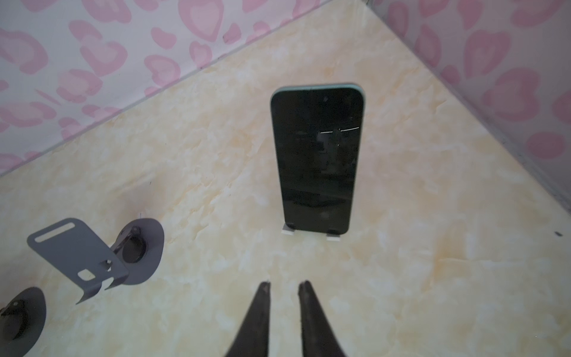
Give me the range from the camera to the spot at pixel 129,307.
That's 25.6 centimetres.
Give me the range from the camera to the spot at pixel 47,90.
That's 34.4 centimetres.
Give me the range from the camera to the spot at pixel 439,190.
That's 22.7 centimetres.
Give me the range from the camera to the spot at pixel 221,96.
That's 34.5 centimetres.
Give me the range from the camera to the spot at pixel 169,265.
That's 26.3 centimetres.
